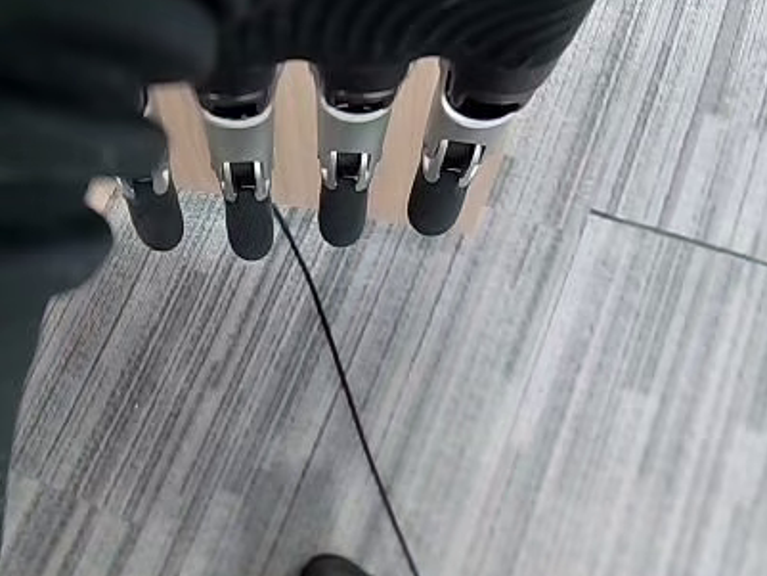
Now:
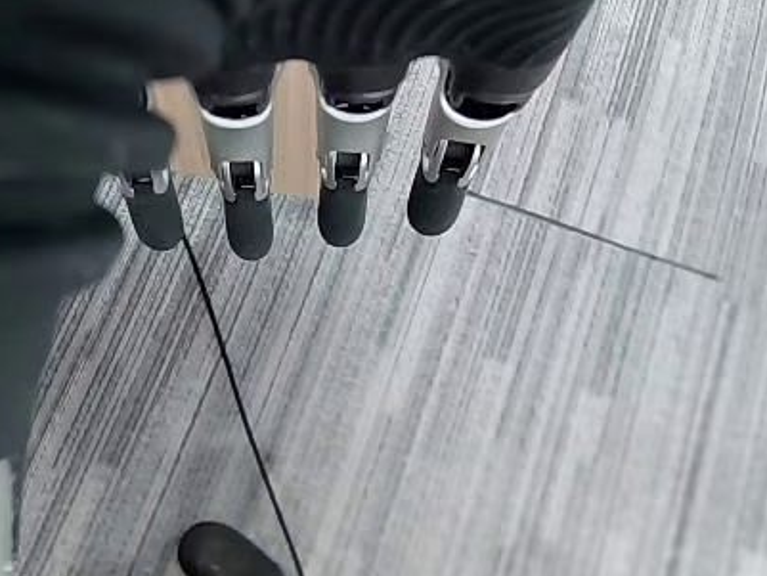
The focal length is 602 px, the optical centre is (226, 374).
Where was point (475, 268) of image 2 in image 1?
[611, 294]
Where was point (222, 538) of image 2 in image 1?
[343, 572]
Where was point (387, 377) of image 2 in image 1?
[514, 410]
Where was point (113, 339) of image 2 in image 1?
[237, 370]
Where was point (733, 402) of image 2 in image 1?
out of view
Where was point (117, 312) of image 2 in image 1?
[241, 344]
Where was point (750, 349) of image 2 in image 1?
out of view
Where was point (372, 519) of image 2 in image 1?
[500, 559]
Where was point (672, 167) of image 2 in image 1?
out of view
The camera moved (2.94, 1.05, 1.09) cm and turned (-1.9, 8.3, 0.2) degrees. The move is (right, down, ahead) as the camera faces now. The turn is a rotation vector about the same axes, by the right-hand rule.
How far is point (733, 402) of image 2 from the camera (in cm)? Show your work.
Match in image 1: out of view, so can't triangulate
Estimated depth ≈ 62.2 cm
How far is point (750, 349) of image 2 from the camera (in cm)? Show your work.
Match in image 1: out of view, so can't triangulate
Estimated depth ≈ 63.3 cm
